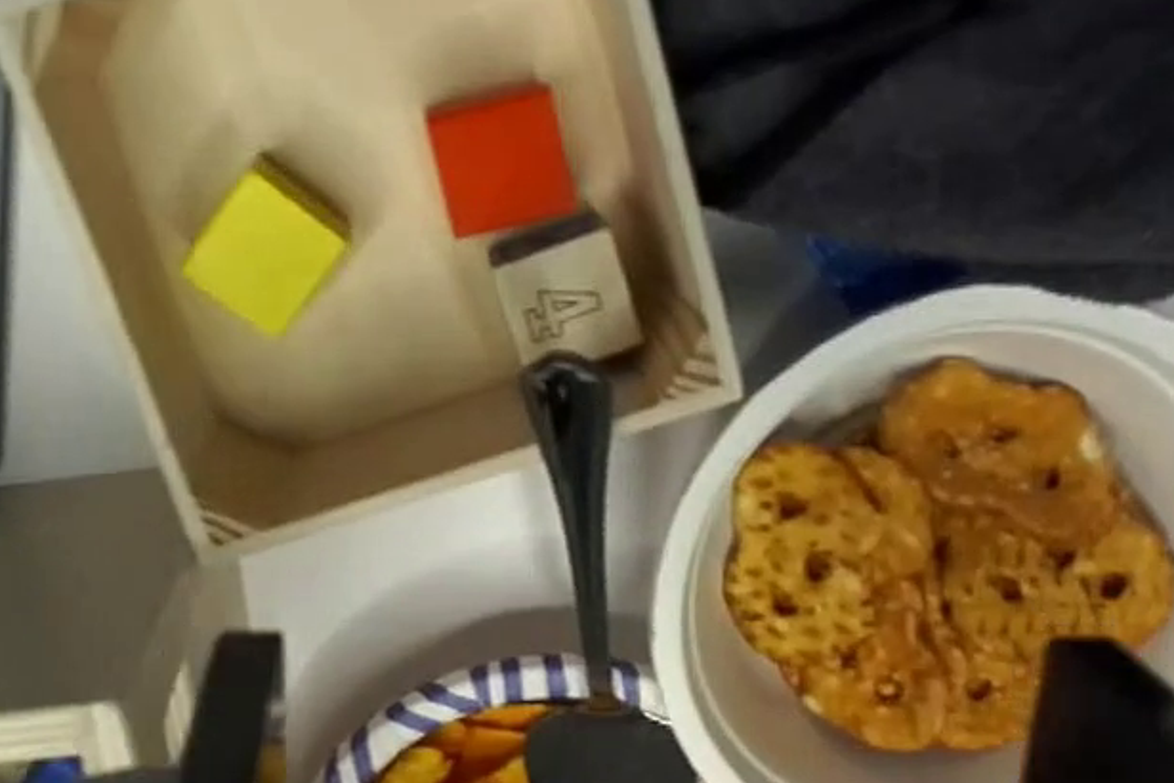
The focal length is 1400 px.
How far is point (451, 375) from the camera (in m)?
0.375
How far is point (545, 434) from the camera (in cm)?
31.0
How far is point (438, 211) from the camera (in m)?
0.359
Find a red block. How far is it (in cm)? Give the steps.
Location: (501, 161)
Edges: (485, 93), (519, 230)
Size in pixels = sqrt((519 - 485)**2 + (230 - 93)**2) = 141 px
Physical size ~ 3.2 cm
Depth = focal length * physical size / size in pixels = 1400 * 3.2 / 141 = 31.8 cm
